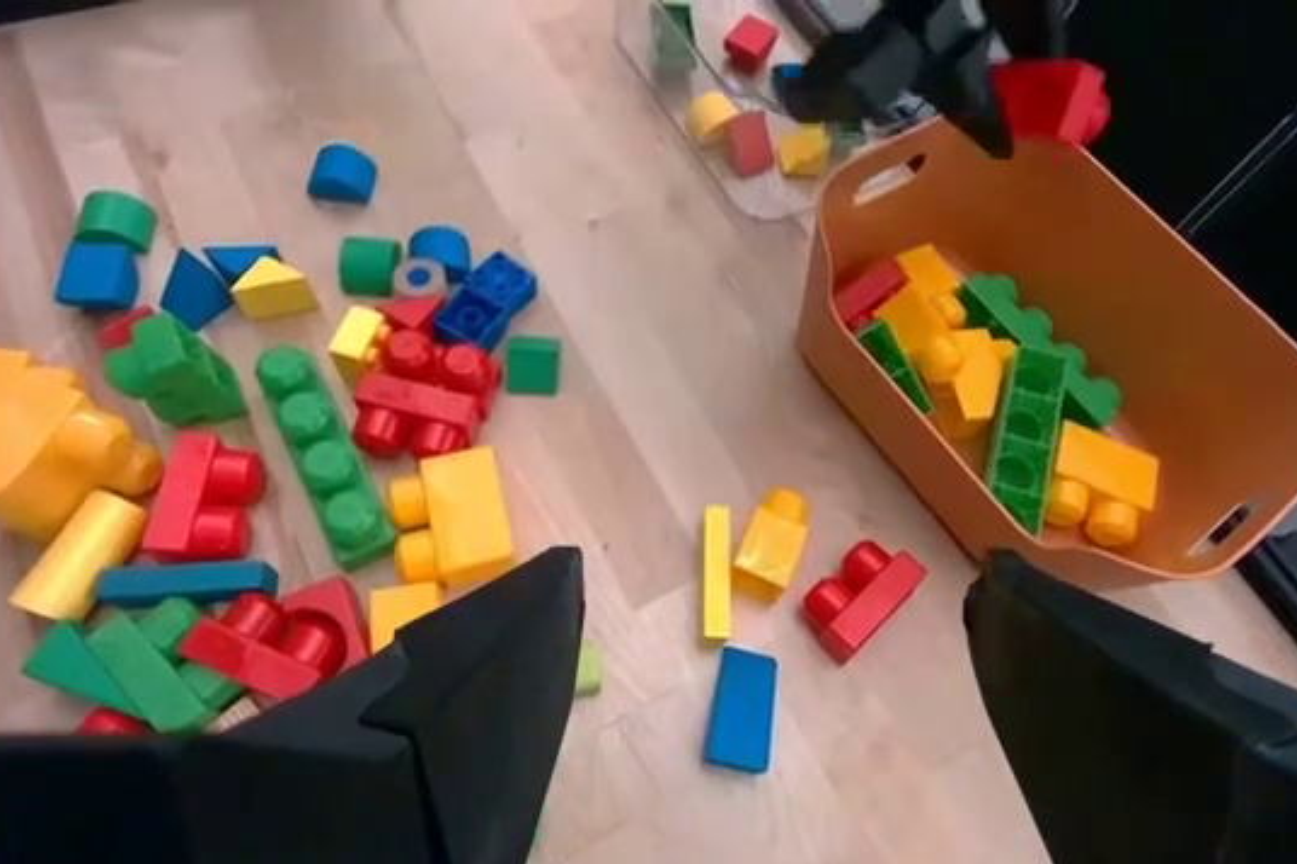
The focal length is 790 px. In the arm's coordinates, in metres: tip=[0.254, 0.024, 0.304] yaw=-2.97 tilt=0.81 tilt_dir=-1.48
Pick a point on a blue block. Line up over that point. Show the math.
Blue block: pixel (739, 741)
Where the gripper would land: (675, 750)
Gap right in the image ≈ 0.030 m
Gap up in the image ≈ 0.003 m
Image right, in the arm's axes = (cos(yaw), sin(yaw)) = (cos(-2.97), sin(-2.97)) = (-0.985, -0.171)
Image up, in the arm's axes = (-sin(yaw), cos(yaw)) = (0.171, -0.985)
Move = gap right * image right + gap up * image up = 0.030 * (-0.985, -0.171) + 0.003 * (0.171, -0.985) = (-0.029, -0.008) m
New position = tip + move = (0.254, 0.024) + (-0.029, -0.008) = (0.225, 0.016) m
Distance to move = sqrt((-0.029)^2 + (-0.008)^2) = 0.030 m
Lined up already (within 0.02 m)? 0.030 >= 0.02, so no
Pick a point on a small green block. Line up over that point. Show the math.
Small green block: pixel (342, 492)
Where the gripper would land: (675, 750)
Gap right in the image ≈ -0.173 m
Gap up in the image ≈ 0.118 m
Image right, in the arm's axes = (cos(yaw), sin(yaw)) = (cos(-2.97), sin(-2.97)) = (-0.985, -0.171)
Image up, in the arm's axes = (-sin(yaw), cos(yaw)) = (0.171, -0.985)
Move = gap right * image right + gap up * image up = -0.173 * (-0.985, -0.171) + 0.118 * (0.171, -0.985) = (0.191, -0.087) m
New position = tip + move = (0.254, 0.024) + (0.191, -0.087) = (0.445, -0.063) m
Distance to move = sqrt(0.191^2 + (-0.087)^2) = 0.210 m
Lined up already (within 0.02 m)? 0.210 >= 0.02, so no
